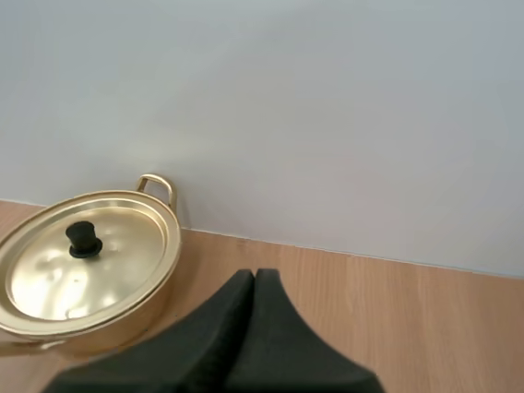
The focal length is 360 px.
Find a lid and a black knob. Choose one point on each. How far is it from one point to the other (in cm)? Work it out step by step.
Lid: pixel (80, 262), depth ≈ 32.0 cm
Black knob: pixel (87, 245), depth ≈ 32.2 cm
Difference in the image plane ≈ 1.6 cm
Depth difference = 32.2 − 32.0 = 0.2 cm
Distance = √(difference in the image plane² + depth difference²) = √(1.6² + 0.2²) = 1.6 cm
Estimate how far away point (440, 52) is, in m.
0.28
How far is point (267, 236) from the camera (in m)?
0.45
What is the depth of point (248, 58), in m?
0.30
